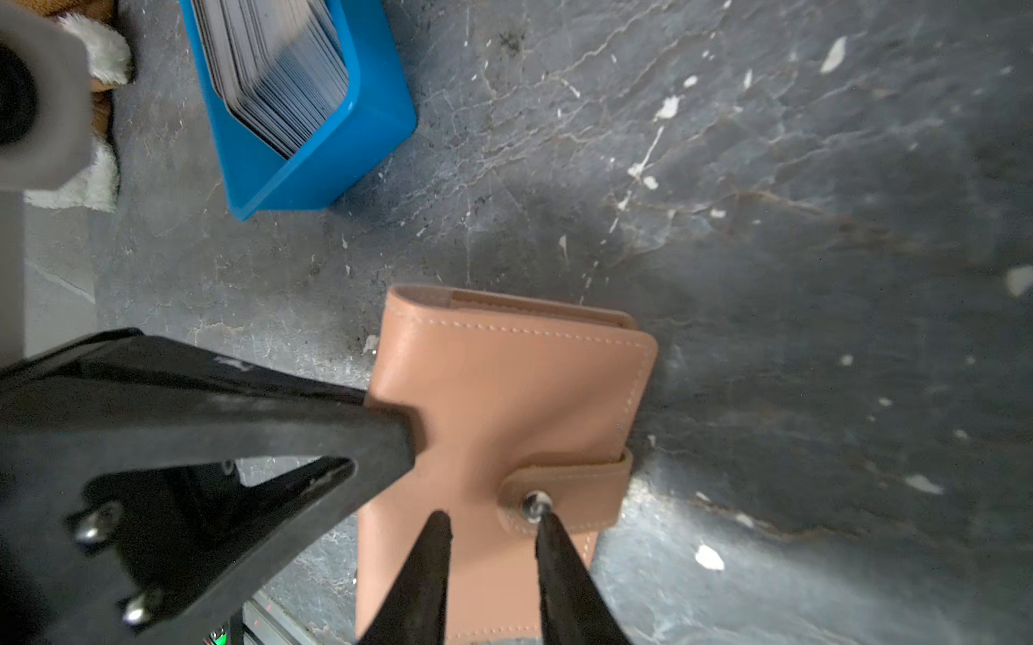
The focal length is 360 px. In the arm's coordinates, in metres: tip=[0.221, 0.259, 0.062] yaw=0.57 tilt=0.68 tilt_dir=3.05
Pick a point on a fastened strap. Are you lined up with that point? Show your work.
Fastened strap: at (564, 491)
Spot straight below the gripper: (512, 507)
Gap right in the image ≈ 0.011 m
Gap up in the image ≈ 0.002 m
Image right, in the arm's axes = (cos(yaw), sin(yaw)) = (cos(0.57), sin(0.57)) = (0.842, 0.540)
Image up, in the arm's axes = (-sin(yaw), cos(yaw)) = (-0.540, 0.842)
Move = gap right · image right + gap up · image up = 0.011 · (0.842, 0.540) + 0.002 · (-0.540, 0.842) = (0.008, 0.008) m
New position = tip + move = (0.221, 0.259) + (0.008, 0.008) = (0.229, 0.267) m
Distance to move = √(0.008² + 0.008²) = 0.011 m
Lined up (within 0.02 m)? 0.011 < 0.02, so yes
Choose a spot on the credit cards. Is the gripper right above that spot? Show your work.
Credit cards: at (280, 67)
Spot straight below the gripper: (512, 507)
Gap right in the image ≈ -0.089 m
Gap up in the image ≈ 0.134 m
Image right, in the arm's axes = (cos(yaw), sin(yaw)) = (cos(0.57), sin(0.57)) = (0.842, 0.540)
Image up, in the arm's axes = (-sin(yaw), cos(yaw)) = (-0.540, 0.842)
Move = gap right · image right + gap up · image up = -0.089 · (0.842, 0.540) + 0.134 · (-0.540, 0.842) = (-0.147, 0.065) m
New position = tip + move = (0.221, 0.259) + (-0.147, 0.065) = (0.074, 0.324) m
Distance to move = √((-0.147)² + 0.065²) = 0.161 m
Lined up (within 0.02 m)? 0.161 ≥ 0.02, so no
